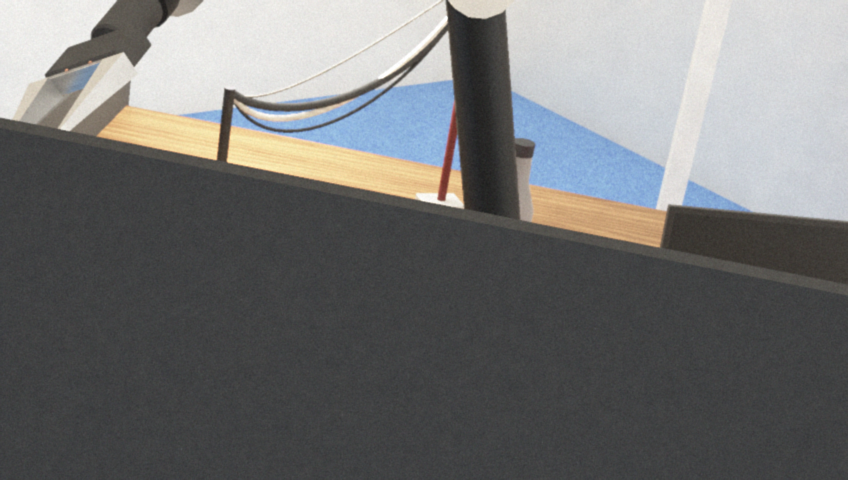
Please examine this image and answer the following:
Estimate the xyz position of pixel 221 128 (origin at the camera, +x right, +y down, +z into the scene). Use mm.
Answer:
(-285, -157, 2187)

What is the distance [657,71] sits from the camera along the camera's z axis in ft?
14.864

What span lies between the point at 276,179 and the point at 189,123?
1426 millimetres

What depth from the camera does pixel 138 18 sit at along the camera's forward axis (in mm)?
1666

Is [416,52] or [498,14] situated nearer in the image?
[498,14]

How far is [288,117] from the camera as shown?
2217 mm

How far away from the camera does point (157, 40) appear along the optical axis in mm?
4186

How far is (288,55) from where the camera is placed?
4.510 m

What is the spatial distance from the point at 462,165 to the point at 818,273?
0.613m

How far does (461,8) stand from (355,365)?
0.475 m

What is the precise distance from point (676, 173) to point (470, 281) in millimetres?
2326

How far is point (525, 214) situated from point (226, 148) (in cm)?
45.2

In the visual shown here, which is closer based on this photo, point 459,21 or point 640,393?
point 640,393

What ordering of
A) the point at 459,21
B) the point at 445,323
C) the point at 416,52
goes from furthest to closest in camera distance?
the point at 416,52, the point at 459,21, the point at 445,323

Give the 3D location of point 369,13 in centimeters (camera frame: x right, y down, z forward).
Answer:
(-16.3, -67.8, 465.0)

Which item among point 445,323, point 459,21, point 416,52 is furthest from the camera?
point 416,52

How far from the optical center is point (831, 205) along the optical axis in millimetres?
4155

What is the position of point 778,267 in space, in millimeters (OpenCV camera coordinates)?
(458, 35, 2006)

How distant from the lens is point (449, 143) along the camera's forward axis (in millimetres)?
2328

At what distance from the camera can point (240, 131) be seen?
2541mm

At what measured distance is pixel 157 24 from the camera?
1.725 m

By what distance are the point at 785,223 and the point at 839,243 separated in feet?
0.267

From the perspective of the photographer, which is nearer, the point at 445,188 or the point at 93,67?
the point at 93,67
